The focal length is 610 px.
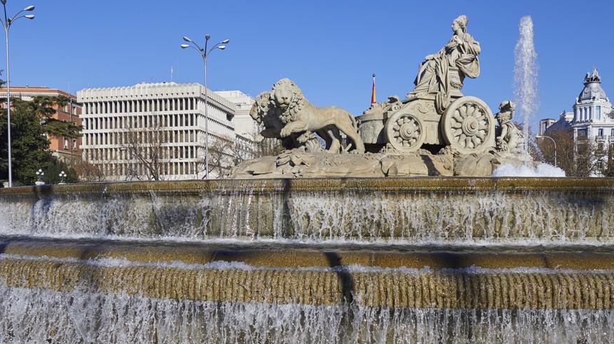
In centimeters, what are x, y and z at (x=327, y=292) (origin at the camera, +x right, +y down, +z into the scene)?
(19, 108, 539)

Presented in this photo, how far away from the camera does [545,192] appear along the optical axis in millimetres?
8784

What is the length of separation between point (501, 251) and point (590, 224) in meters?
2.60

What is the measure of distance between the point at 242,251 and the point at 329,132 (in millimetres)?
7596

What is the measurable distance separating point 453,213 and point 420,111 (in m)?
5.04

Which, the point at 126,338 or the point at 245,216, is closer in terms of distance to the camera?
the point at 126,338

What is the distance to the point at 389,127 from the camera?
43.7 ft

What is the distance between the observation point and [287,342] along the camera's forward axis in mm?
5732

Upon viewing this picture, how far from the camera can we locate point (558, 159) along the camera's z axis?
61.6 meters

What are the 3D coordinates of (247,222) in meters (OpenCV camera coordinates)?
(-0.94, 0.80, 9.49)

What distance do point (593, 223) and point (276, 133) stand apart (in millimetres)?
6718

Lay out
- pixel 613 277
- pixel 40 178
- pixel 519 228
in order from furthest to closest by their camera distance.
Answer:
pixel 40 178 → pixel 519 228 → pixel 613 277

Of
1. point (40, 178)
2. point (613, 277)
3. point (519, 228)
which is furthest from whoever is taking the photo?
point (40, 178)

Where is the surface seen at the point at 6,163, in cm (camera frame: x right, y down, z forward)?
(-2586, -76, 5154)

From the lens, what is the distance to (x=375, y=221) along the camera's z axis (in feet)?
29.8

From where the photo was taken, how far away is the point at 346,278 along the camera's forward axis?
17.7 feet

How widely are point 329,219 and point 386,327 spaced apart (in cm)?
371

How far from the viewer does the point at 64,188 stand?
34.8 ft

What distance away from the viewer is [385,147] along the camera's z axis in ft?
43.8

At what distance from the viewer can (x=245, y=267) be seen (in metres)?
5.73

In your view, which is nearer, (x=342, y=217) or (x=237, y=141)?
(x=342, y=217)

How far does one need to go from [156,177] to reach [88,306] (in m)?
47.3

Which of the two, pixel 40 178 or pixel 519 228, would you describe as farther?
pixel 40 178
